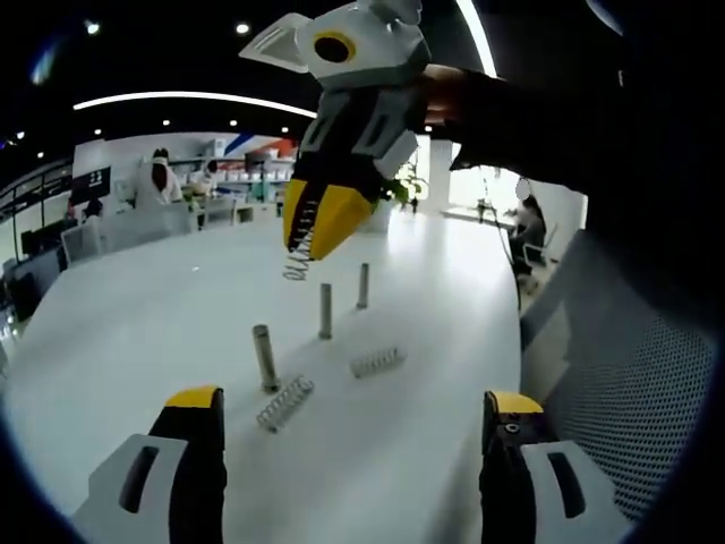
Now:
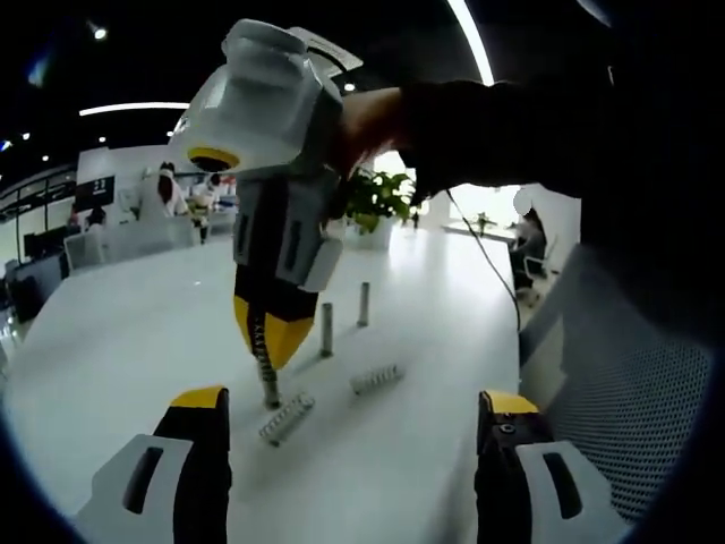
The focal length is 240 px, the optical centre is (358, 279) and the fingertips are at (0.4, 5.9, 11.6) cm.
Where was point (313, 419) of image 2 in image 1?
[312, 404]
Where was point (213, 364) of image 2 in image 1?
[213, 351]
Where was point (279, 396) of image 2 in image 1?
[276, 380]
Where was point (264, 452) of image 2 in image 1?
[262, 439]
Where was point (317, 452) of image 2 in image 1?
[316, 439]
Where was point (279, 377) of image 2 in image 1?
[277, 362]
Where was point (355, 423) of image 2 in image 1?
[355, 408]
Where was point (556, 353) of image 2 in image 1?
[557, 340]
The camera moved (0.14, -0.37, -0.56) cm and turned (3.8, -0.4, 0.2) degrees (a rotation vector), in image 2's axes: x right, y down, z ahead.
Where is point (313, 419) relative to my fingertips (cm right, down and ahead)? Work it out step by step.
Same point in image 1: (312, 404)
Lens distortion: too large to triangulate
Estimated depth: about 16.2 cm
Right of the camera: about -3.5 cm
Down from the camera: about 10.9 cm
From the fingertips = (right, down, depth) - fingertips = (-3.5, 10.9, 16.2) - (0.4, 5.9, 11.6) = (-3.9, 5.0, 4.6) cm
Between the fingers? no
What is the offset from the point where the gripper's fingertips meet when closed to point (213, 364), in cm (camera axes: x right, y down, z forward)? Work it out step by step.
Same point in image 1: (213, 351)
Lens distortion: too large to triangulate
Estimated depth: about 20.8 cm
Right of the camera: about -15.3 cm
Down from the camera: about 8.9 cm
From the fingertips = (right, down, depth) - fingertips = (-15.3, 8.9, 20.8) - (0.4, 5.9, 11.6) = (-15.7, 3.0, 9.2) cm
Between the fingers? no
